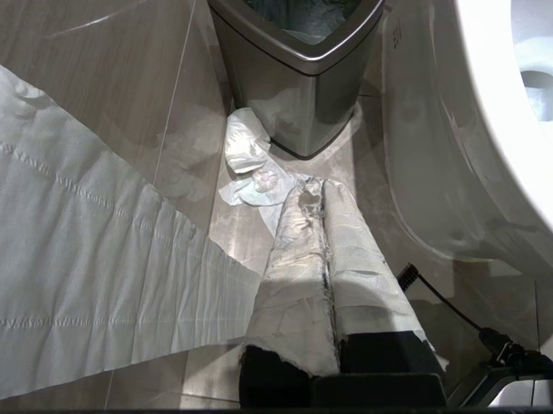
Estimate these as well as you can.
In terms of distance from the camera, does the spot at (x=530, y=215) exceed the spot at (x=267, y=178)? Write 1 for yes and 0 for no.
0
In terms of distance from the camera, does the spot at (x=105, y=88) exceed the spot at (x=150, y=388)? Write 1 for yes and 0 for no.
0
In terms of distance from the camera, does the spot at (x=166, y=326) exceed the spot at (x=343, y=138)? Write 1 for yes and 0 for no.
0
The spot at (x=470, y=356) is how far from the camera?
Roughly 64.8 centimetres.
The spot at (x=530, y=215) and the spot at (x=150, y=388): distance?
My estimate is 48.9 centimetres.
